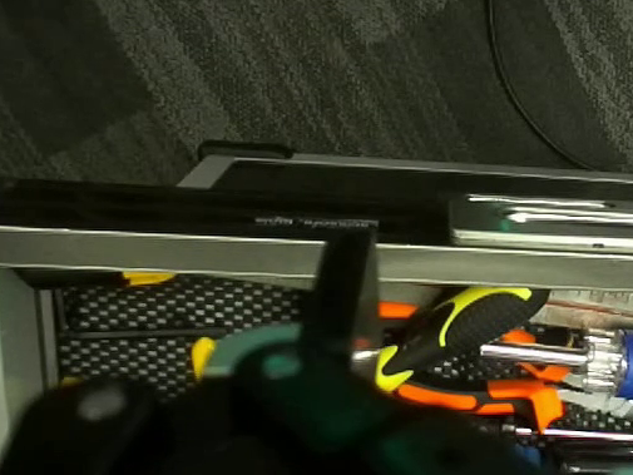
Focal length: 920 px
Prompt: Please compute the straight-line distance between point (x=570, y=428) and point (x=598, y=68).
[1] 105.9 centimeters [2] 51.4 centimeters [3] 73.8 centimeters
Response: [1]

Prompt: At what distance from the camera does point (x=570, y=270) appear?
[1] 20.1 centimeters [2] 9.2 centimeters [3] 43.7 centimeters
Response: [3]

Prompt: Tell me the distance from the viewpoint to point (x=570, y=428).
[1] 101.6 centimeters [2] 52.1 centimeters [3] 26.7 centimeters [4] 13.7 centimeters
Response: [2]

Prompt: i need the depth for point (x=26, y=143)
[1] 320.3 centimeters [2] 164.7 centimeters
Response: [2]

Prompt: Work out how far point (x=455, y=34) is from the camera's viewpoint.
[1] 84.6 centimeters [2] 148.4 centimeters
Response: [2]

Prompt: Which sits closer to the camera, point (x=391, y=439) or point (x=598, y=68), in this frame?
[1] point (x=391, y=439) [2] point (x=598, y=68)
Response: [1]

Prompt: Along the viewing direction, how far away is point (x=102, y=302)?
[1] 53.3 centimeters [2] 32.8 centimeters
Response: [1]

